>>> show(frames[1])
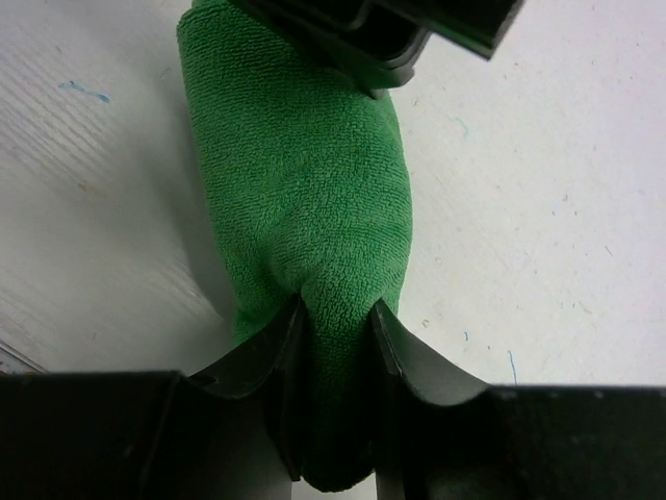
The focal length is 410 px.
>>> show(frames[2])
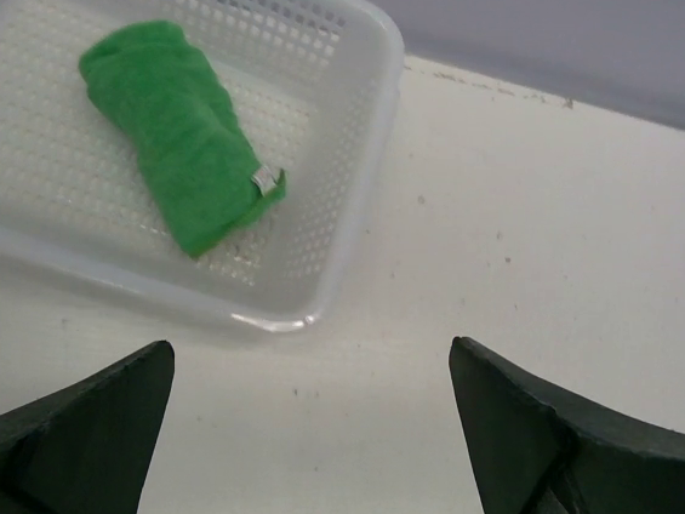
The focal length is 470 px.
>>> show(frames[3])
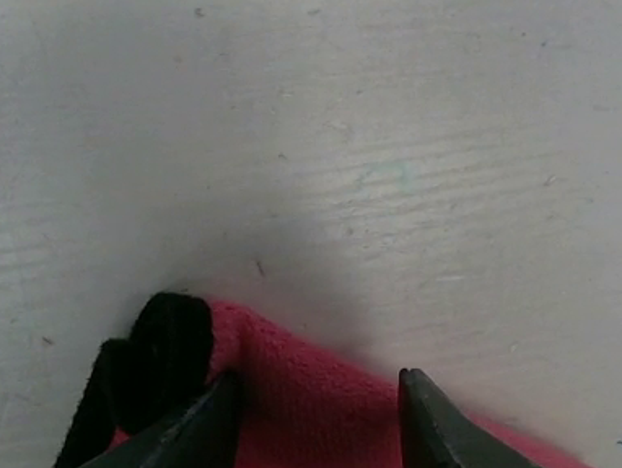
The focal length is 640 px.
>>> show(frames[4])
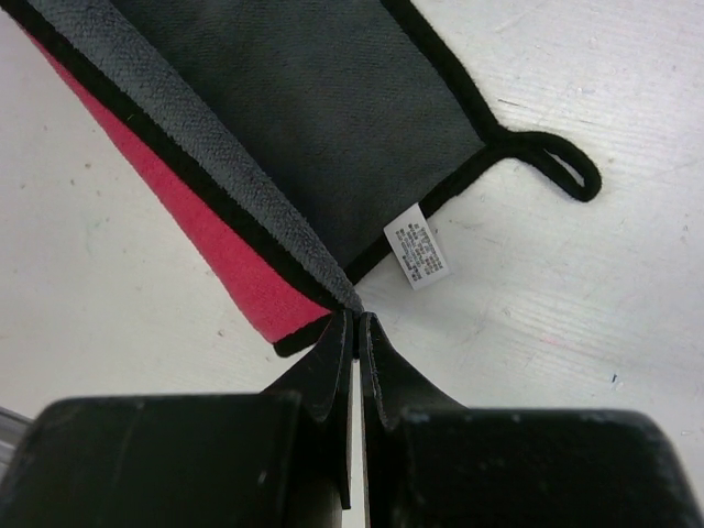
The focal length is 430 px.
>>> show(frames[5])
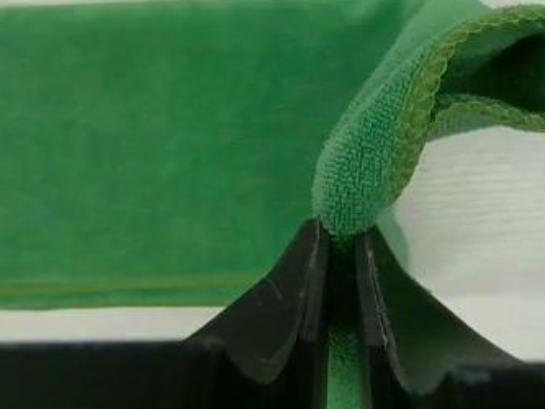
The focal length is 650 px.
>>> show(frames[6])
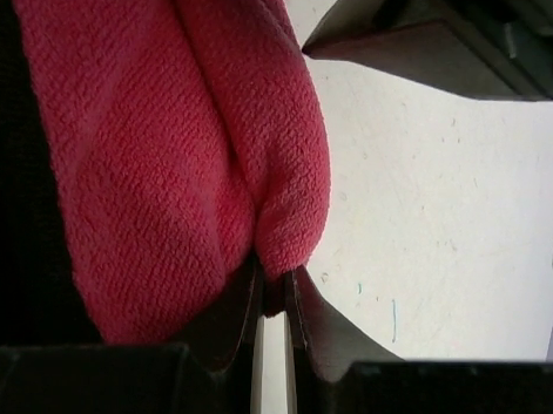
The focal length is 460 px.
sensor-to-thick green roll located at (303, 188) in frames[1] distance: 13.3 cm
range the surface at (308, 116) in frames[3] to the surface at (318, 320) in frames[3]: 5.0 cm
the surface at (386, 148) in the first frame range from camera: 13.6 cm
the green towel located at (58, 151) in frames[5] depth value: 30.5 cm
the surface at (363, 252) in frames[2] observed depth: 42.8 cm
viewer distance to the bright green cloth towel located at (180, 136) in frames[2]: 33.3 cm
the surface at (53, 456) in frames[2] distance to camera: 8.2 cm
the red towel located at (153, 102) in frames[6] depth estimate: 11.3 cm
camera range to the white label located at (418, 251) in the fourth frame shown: 21.7 cm
